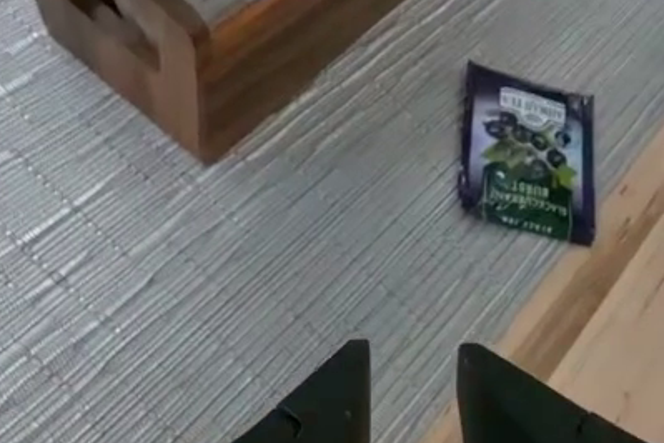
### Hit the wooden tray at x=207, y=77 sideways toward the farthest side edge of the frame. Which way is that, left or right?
Right.

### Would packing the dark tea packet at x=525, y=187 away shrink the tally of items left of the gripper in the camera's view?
No.

